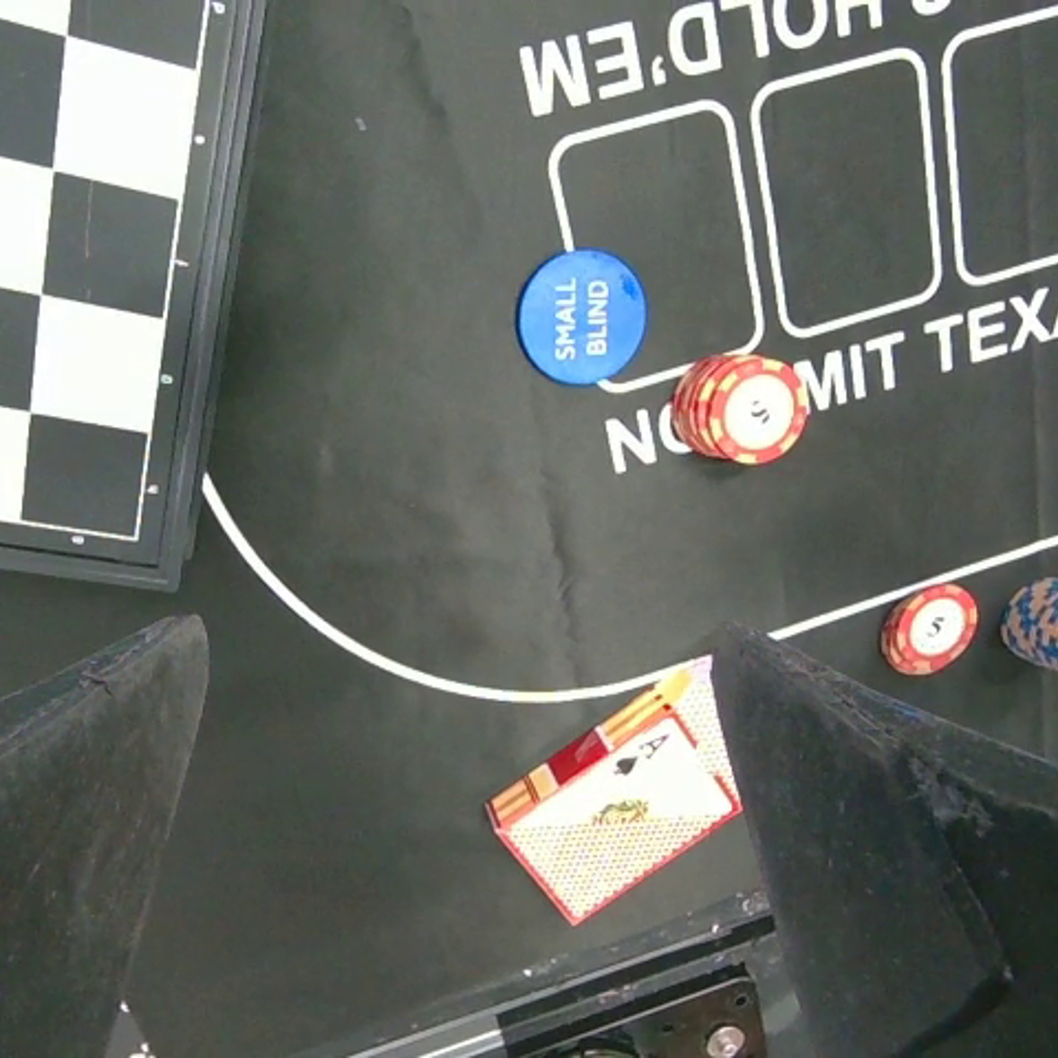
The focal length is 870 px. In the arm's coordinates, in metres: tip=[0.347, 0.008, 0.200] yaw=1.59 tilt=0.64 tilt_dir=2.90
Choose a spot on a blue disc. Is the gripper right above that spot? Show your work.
Blue disc: pixel (585, 303)
Spot straight below the gripper: (368, 459)
Gap right in the image ~ 0.080 m
Gap up in the image ~ 0.057 m
Image right, in the arm's axes = (cos(yaw), sin(yaw)) = (cos(1.59), sin(1.59)) = (-0.019, 1.000)
Image up, in the arm's axes = (-sin(yaw), cos(yaw)) = (-1.000, -0.019)
Move = gap right * image right + gap up * image up = 0.080 * (-0.019, 1.000) + 0.057 * (-1.000, -0.019) = (-0.059, 0.079) m
Goal = tip + move = (0.347, 0.008) + (-0.059, 0.079) = (0.288, 0.087) m
Distance to move = sqrt((-0.059)**2 + 0.079**2) = 0.099 m
Lined up (within 0.02 m)? 0.099 >= 0.02, so no
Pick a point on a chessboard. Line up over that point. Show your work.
Chessboard: pixel (12, 170)
Spot straight below the gripper: (368, 459)
Gap right in the image ~ -0.103 m
Gap up in the image ~ 0.093 m
Image right, in the arm's axes = (cos(yaw), sin(yaw)) = (cos(1.59), sin(1.59)) = (-0.019, 1.000)
Image up, in the arm's axes = (-sin(yaw), cos(yaw)) = (-1.000, -0.019)
Move = gap right * image right + gap up * image up = -0.103 * (-0.019, 1.000) + 0.093 * (-1.000, -0.019) = (-0.091, -0.105) m
Goal = tip + move = (0.347, 0.008) + (-0.091, -0.105) = (0.256, -0.097) m
Distance to move = sqrt((-0.091)**2 + (-0.105)**2) = 0.139 m
Lined up before the move (within 0.02 m)? 0.139 >= 0.02, so no
